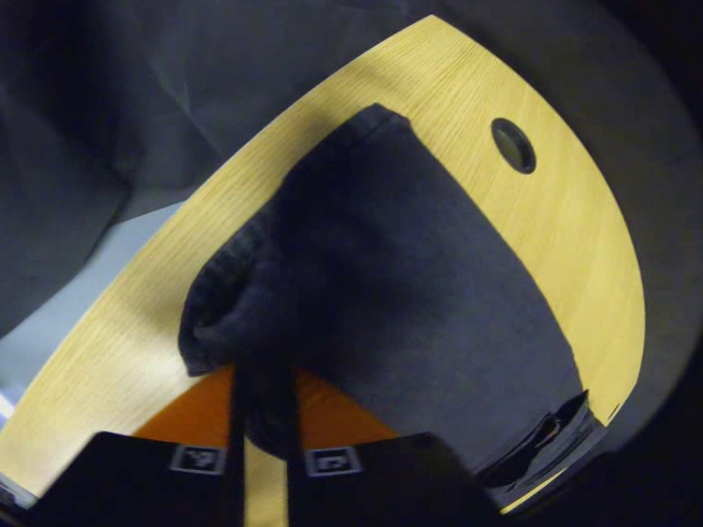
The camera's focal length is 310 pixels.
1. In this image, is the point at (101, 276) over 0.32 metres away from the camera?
Yep.
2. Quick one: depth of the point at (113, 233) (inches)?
About 29.8 inches.
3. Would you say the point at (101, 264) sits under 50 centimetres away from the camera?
Nope.
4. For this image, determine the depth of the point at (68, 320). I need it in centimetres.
About 69.0 centimetres.
